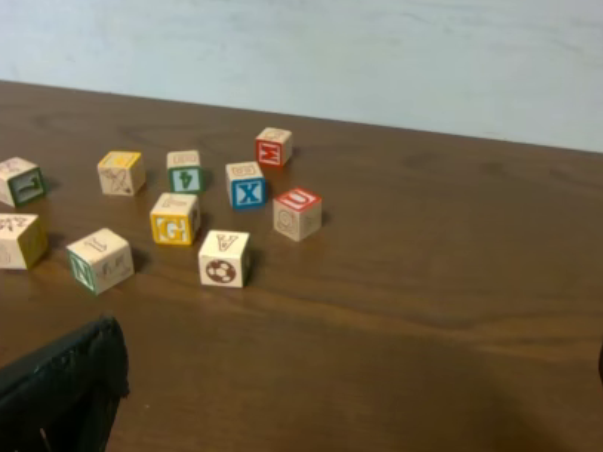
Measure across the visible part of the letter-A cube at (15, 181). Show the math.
Physical span ~ 3.9 cm
Endpoints: (8, 160), (23, 204)
Span in the image = sqrt((23 - 8)**2 + (204 - 160)**2) = 46 px
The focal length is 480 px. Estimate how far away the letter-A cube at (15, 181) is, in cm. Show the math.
Depth = focal length * physical span / span in the image = 480 * 3.9 / 46 = 40.7 cm
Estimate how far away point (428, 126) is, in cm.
60.8
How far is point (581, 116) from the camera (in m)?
0.575
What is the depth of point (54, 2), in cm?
59.6
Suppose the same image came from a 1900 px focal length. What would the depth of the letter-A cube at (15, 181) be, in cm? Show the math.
Depth = focal length * physical span / span in the image = 1900 * 3.9 / 46 = 161.1 cm
